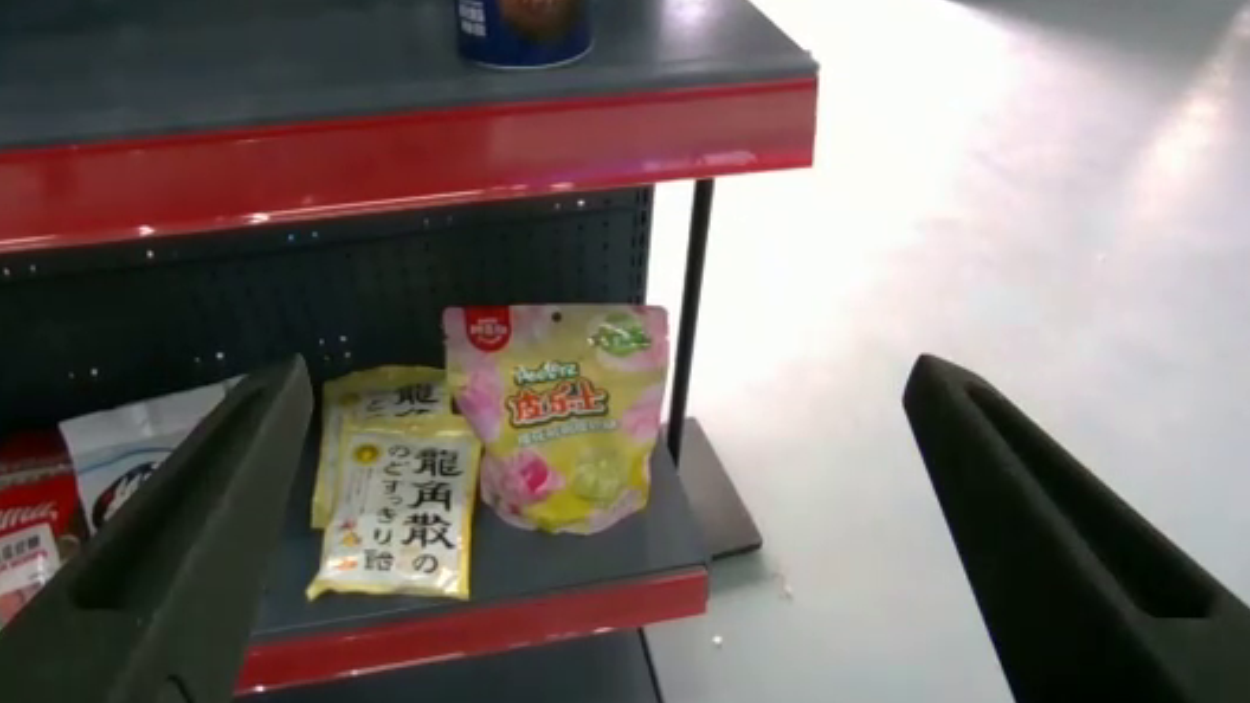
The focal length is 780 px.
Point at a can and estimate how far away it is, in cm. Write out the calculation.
Pixel: (529, 27)
Edges: (460, 26), (590, 26)
Size in the image = 590 - 460 = 130 px
Physical size ≈ 5.9 cm
Depth = focal length · physical size / size in the image = 780 · 5.9 / 130 = 35.4 cm
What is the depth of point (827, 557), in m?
1.26
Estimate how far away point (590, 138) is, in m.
0.35
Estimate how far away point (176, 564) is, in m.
0.08
